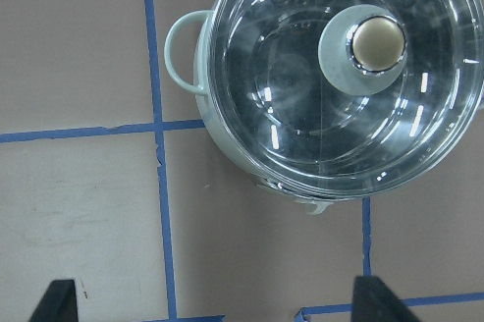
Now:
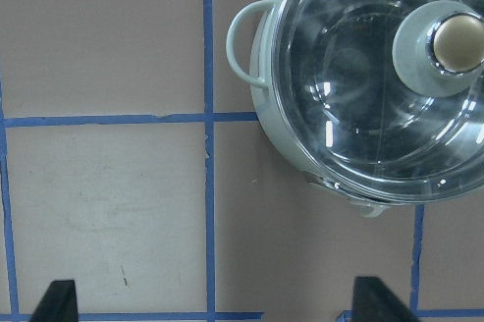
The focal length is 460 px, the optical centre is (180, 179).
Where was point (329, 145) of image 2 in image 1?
[275, 148]
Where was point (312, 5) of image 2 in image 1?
[248, 14]
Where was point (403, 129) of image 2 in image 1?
[342, 128]
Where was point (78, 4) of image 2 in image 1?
[22, 22]
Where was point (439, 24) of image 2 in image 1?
[356, 26]
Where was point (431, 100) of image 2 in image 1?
[366, 100]
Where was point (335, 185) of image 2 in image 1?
[278, 185]
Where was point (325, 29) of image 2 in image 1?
[262, 37]
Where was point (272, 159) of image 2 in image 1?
[222, 164]
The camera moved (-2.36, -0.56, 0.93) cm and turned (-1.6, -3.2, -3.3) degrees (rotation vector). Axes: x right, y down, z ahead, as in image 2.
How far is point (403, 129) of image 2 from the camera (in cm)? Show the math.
Match in image 1: (342, 128)
Lens distortion: small
Without the rotation = (342, 128) rotated by (1.6, 3.2, 3.3) degrees = (375, 124)
Shift in x = 375 - 403 = -28 px
Pixels from centre = 375 - 180 = 195 px
Depth = (focal length * move right - pixels from centre * move ahead) / shift = (460 * (-2.36) - 195 * 0.93) / (-28) = (-1085.6 - 181.35) / (-28) = -1266.95 / (-28) = 45.2 cm
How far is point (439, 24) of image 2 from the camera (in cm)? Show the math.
Match in image 1: (356, 26)
Lens distortion: small
Without the rotation = (356, 26) rotated by (1.6, 3.2, 3.3) degrees = (397, 19)
Shift in x = 397 - 439 = -42 px
Pixels from centre = 397 - 180 = 217 px
Depth = (focal length * move right - pixels from centre * move ahead) / shift = (460 * (-2.36) - 217 * 0.93) / (-42) = (-1085.6 - 201.81) / (-42) = -1287.41 / (-42) = 30.7 cm
